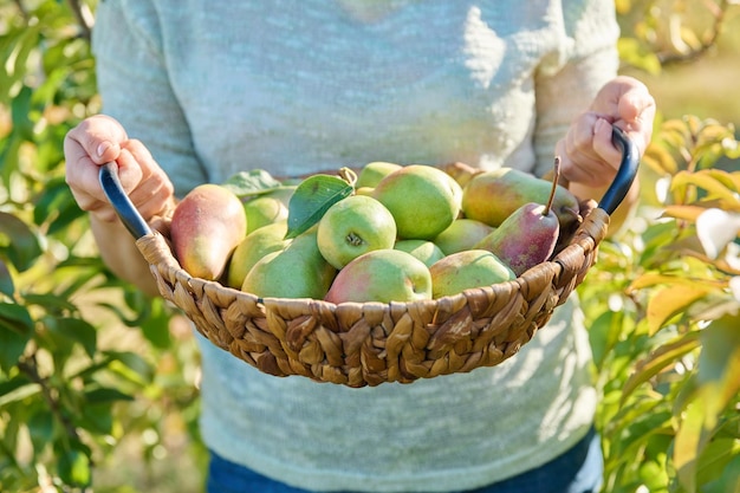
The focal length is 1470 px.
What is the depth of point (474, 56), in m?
1.469
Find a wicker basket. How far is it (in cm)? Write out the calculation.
Location: (380, 324)
Opposite edges: (162, 296), (583, 277)
Span in pixels = sqrt((583 - 162)^2 + (296 - 277)^2) = 421 px
Real span ≈ 32.6 cm
Distance = focal length * real span / span in pixels = 1470 * 32.6 / 421 = 113.8 cm
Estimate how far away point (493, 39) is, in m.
1.478
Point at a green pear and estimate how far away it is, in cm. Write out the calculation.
Location: (513, 195)
Opposite edges: (462, 193), (577, 201)
Span in pixels = sqrt((577 - 462)^2 + (201 - 193)^2) = 115 px
Real span ≈ 10.4 cm
Distance = focal length * real span / span in pixels = 1470 * 10.4 / 115 = 132.9 cm
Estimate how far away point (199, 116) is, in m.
1.501
